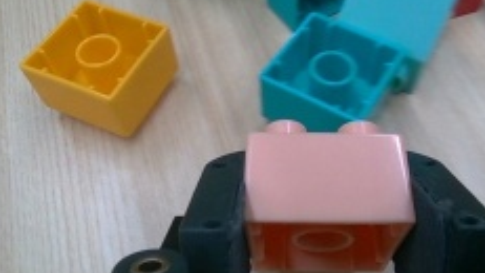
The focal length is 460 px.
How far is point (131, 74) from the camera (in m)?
0.13
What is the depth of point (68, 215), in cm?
13.0
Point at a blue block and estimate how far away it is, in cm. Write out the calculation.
Pixel: (334, 70)
Opposite edges: (274, 59), (381, 102)
Apparent size = √((381 - 274)² + (102 - 59)²) = 115 px
True size ≈ 3.3 cm
Depth = focal length · true size / apparent size = 460 · 3.3 / 115 = 13.2 cm
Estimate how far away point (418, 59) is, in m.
0.14
